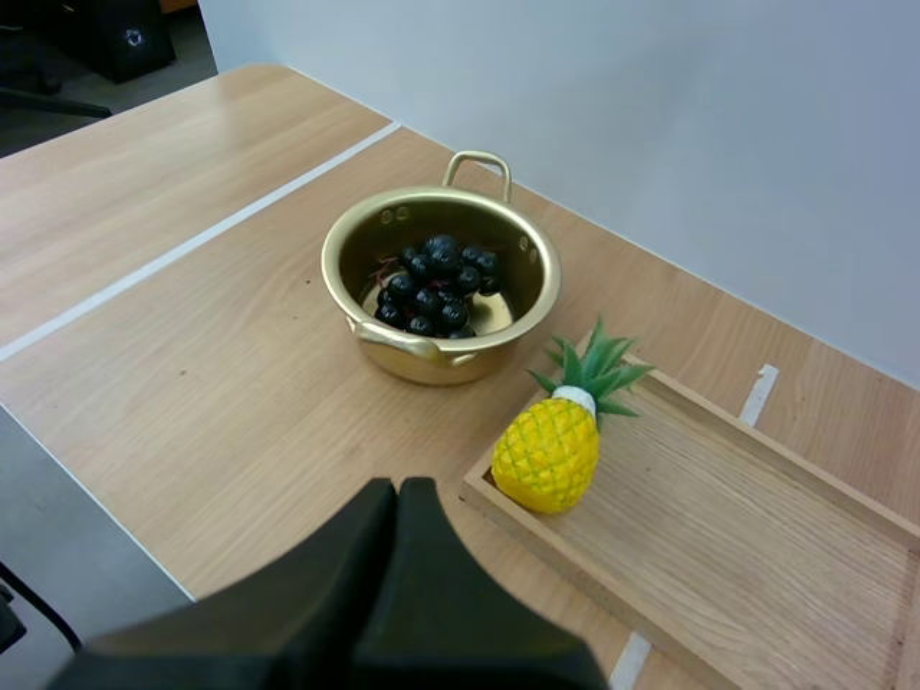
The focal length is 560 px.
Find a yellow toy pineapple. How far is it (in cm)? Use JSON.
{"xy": [544, 460], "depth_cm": 30.5}
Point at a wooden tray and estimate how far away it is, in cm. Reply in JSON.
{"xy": [768, 575], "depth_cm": 33.3}
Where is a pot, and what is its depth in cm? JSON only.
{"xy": [397, 219], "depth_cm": 44.0}
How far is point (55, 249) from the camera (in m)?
0.46
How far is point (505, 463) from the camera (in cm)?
31.6
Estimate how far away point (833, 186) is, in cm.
39.7
